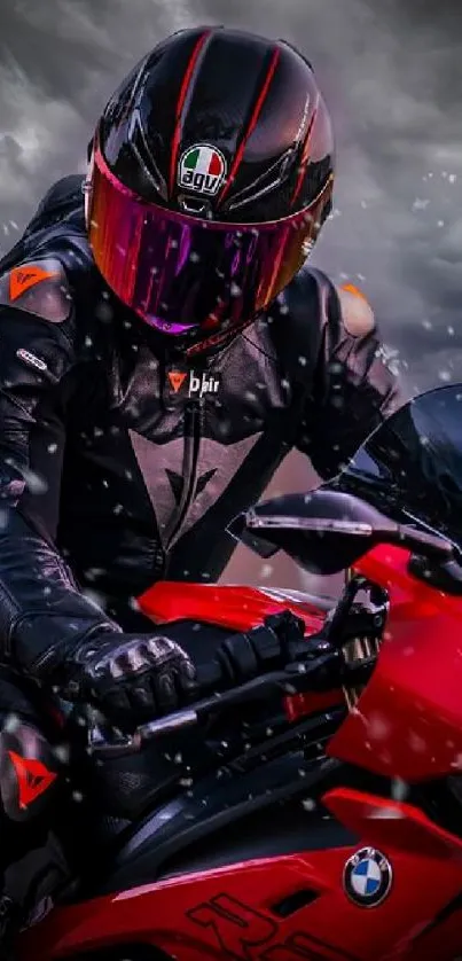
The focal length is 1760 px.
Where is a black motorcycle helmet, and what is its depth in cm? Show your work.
Location: (209, 181)
Edges: (172, 335), (245, 34)
Apparent span = √((245 - 172)² + (335 - 34)²) = 310 px
True span ≈ 33.8 cm
Depth = focal length × true span / apparent span = 1760 × 33.8 / 310 = 191.9 cm
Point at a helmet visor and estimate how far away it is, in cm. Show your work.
Location: (192, 256)
Edges: (91, 237), (292, 274)
Apparent span = √((292 - 91)² + (274 - 237)²) = 204 px
True span ≈ 22.5 cm
Depth = focal length × true span / apparent span = 1760 × 22.5 / 204 = 194.1 cm
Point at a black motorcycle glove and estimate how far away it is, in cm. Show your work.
Location: (128, 677)
Edges: (59, 672), (194, 679)
Apparent span = √((194 - 59)² + (679 - 672)²) = 135 px
True span ≈ 11.9 cm
Depth = focal length × true span / apparent span = 1760 × 11.9 / 135 = 155.1 cm
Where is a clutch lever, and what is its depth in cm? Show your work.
Location: (216, 704)
Edges: (89, 750), (342, 658)
Apparent span = √((342 - 89)² + (750 - 658)²) = 269 px
True span ≈ 22.7 cm
Depth = focal length × true span / apparent span = 1760 × 22.7 / 269 = 148.5 cm
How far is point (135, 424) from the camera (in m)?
2.054
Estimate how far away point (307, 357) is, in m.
2.196
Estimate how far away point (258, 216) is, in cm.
189.1
